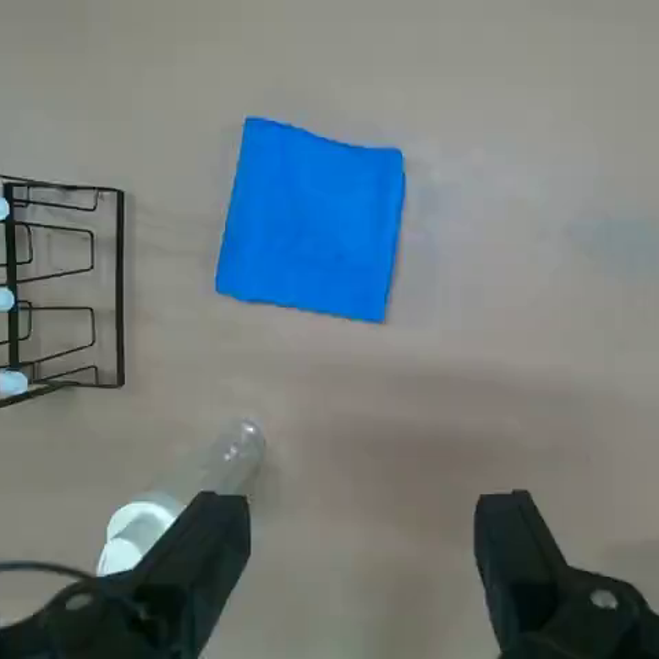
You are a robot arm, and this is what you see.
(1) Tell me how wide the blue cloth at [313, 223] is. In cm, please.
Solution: That'd be about 18.1 centimetres.
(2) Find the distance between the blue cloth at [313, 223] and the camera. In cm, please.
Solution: The camera is 56.1 centimetres from the blue cloth at [313, 223].
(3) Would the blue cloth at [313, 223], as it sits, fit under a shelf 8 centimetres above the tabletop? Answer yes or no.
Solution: yes
